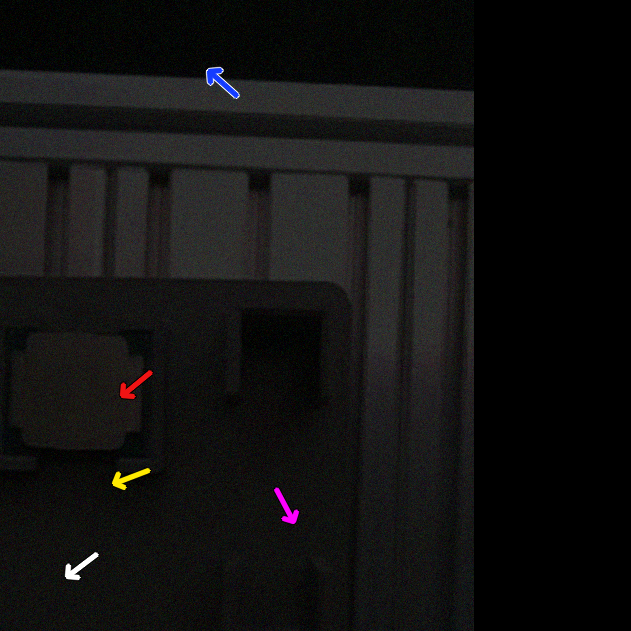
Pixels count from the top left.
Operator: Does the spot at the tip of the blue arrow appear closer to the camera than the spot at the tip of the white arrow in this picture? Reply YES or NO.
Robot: NO
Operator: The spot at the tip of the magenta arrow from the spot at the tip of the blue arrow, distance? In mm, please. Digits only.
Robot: 1011
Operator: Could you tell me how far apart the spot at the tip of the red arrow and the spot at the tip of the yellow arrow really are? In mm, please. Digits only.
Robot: 37
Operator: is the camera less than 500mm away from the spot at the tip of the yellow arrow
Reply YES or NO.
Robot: YES
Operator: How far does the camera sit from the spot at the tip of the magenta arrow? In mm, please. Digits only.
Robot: 335
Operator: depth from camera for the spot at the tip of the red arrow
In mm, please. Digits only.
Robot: 328
